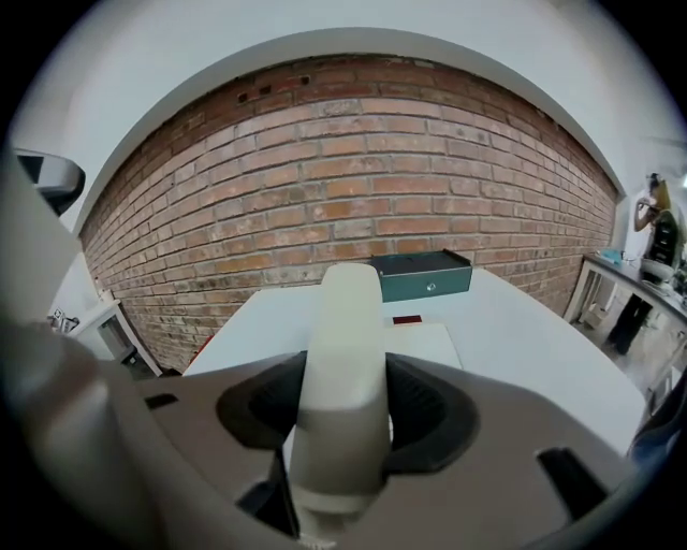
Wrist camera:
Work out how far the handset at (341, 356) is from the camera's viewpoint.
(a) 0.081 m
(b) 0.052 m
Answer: a
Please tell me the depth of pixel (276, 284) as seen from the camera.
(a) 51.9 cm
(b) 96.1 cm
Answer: a
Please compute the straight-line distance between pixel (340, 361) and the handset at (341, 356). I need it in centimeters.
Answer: 0.3 cm.
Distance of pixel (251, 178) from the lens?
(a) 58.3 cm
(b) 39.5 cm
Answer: b
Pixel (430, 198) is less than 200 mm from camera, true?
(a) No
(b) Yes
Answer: a
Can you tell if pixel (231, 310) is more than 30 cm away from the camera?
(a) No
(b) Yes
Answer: b
